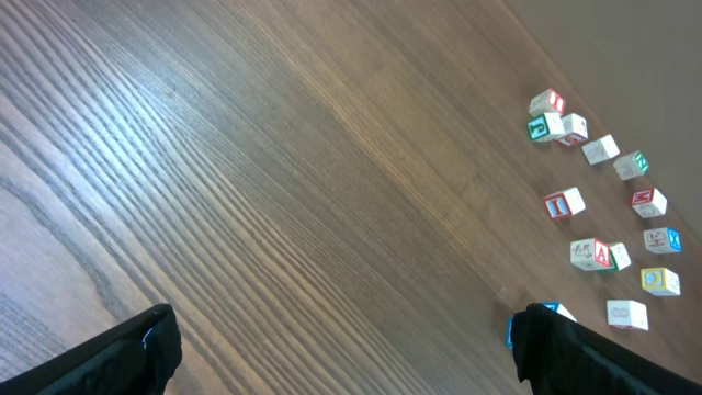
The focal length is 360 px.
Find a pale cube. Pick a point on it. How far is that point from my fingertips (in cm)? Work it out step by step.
Where the fingertips would meet: pixel (349, 324), depth ≈ 9.5 cm
Pale cube: pixel (627, 317), depth ≈ 42.2 cm
Forward = object depth - fingertip depth = 42.2 - 9.5 = 32.7 cm
Right of the fingertips ≈ 33.1 cm
Down from the fingertips ≈ 10.9 cm
Distance = √(forward² + right² + down²) = √(32.7² + 33.1² + 10.9²) = 47.8 cm
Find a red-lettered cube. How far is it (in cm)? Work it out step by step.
Position in the image: (546, 103)
Edges: (530, 104), (564, 101)
Span in pixels = √((564 - 530)² + (104 - 101)²) = 34 px
Physical span ≈ 4.4 cm
Distance from the camera = focal length × physical span / span in pixels = 360 × 4.4 / 34 = 46.6 cm
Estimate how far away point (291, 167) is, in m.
0.32
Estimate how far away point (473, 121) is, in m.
0.43
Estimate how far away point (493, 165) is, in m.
0.43
